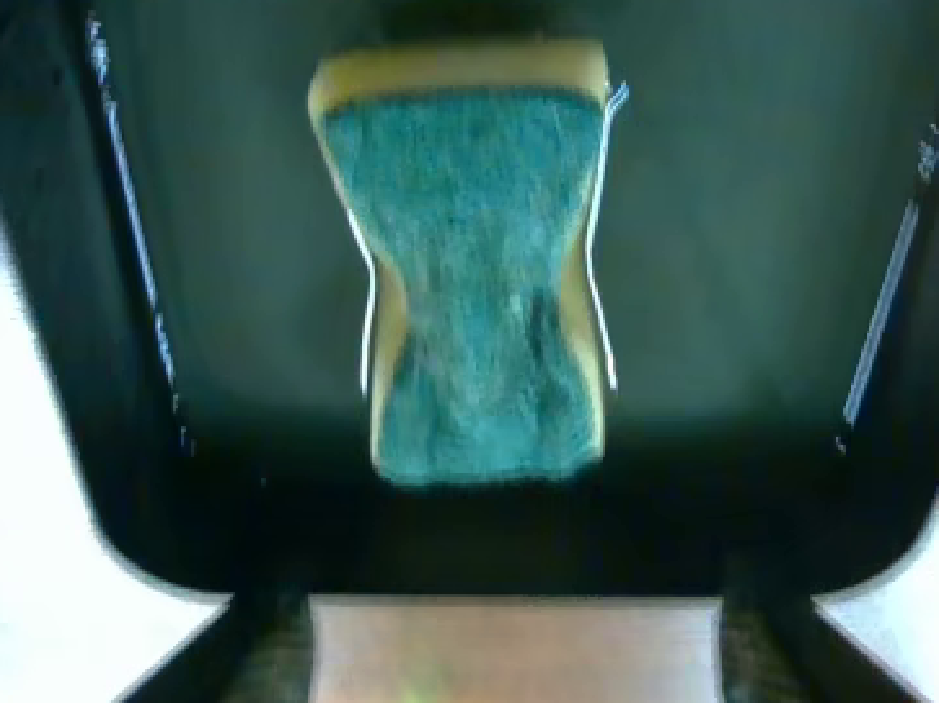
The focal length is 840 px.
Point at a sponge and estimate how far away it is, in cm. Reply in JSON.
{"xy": [469, 262], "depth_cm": 16.4}
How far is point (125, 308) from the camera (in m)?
0.186
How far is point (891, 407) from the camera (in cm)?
20.6
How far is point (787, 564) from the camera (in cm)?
21.3
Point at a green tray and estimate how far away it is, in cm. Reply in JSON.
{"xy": [728, 96], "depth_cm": 17.4}
